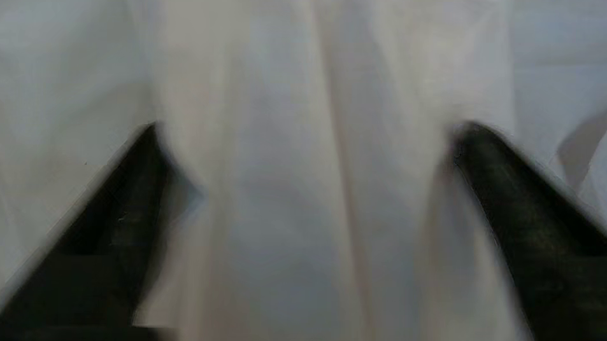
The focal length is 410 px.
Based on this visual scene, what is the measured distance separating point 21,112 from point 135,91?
1.63 inches

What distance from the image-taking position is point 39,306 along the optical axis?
0.065 meters

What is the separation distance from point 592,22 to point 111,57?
161 mm

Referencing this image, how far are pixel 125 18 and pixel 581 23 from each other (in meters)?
0.150

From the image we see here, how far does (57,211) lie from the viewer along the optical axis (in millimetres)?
159

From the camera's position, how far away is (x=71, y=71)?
0.139m

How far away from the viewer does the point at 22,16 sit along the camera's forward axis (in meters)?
0.129

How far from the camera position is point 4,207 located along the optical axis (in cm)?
15.7

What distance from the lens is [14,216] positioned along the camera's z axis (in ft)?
0.520

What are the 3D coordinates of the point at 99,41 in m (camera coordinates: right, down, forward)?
(-0.070, -0.044, 0.136)

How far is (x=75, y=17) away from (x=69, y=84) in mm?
23

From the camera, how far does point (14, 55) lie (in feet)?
0.434

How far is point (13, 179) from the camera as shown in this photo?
0.153 m

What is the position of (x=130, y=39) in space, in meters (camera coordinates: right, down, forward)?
(-0.058, -0.044, 0.135)

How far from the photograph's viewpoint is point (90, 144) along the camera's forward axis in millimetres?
151

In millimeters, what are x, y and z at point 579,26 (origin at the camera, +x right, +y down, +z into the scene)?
(90, -47, 133)
